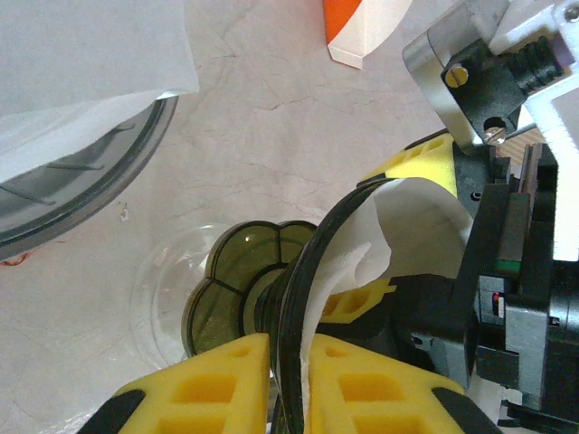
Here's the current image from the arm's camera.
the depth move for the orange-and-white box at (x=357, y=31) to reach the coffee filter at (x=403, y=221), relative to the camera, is closer
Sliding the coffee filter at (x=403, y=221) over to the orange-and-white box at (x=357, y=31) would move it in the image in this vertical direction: up.
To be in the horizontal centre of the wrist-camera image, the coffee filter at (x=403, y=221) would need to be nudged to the left.
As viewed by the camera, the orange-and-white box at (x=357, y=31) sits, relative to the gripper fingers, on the right.
